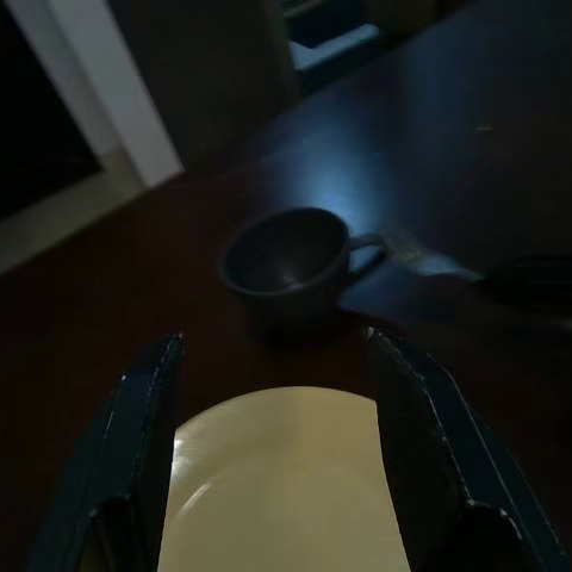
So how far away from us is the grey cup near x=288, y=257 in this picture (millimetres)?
371mm
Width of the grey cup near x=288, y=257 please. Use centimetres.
8.9cm
